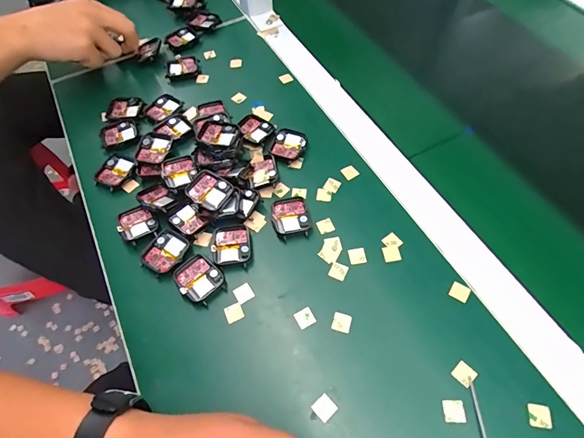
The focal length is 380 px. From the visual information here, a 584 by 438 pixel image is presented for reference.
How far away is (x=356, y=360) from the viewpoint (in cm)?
31.9

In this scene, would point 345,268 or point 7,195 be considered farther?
point 7,195

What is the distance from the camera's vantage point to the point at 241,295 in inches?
13.97

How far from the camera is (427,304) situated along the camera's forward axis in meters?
0.34

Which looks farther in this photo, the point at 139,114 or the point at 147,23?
the point at 147,23

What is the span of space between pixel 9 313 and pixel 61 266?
0.53 m

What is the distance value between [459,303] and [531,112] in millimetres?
621

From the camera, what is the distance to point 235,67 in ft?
1.73

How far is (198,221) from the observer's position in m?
0.39

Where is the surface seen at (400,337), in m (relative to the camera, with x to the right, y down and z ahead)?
(0.094, 0.103, 0.328)

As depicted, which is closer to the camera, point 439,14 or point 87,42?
point 87,42

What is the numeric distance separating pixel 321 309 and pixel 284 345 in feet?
0.15

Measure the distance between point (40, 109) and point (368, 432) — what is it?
0.95 metres

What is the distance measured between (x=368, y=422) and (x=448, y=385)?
0.237 ft

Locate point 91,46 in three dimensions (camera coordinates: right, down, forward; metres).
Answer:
(-0.251, -0.217, 0.475)

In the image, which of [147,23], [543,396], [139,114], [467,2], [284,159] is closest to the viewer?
[543,396]

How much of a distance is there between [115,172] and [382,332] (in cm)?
33.4

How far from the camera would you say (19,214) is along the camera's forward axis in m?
0.68

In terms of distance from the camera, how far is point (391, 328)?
13.10 inches

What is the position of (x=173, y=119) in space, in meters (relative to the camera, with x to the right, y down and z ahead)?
(-0.145, -0.123, 0.467)

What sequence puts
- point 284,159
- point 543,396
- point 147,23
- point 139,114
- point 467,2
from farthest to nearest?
point 467,2 > point 147,23 > point 139,114 > point 284,159 > point 543,396

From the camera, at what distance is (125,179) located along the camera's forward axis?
1.401 ft

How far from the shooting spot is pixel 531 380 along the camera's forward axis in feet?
1.00
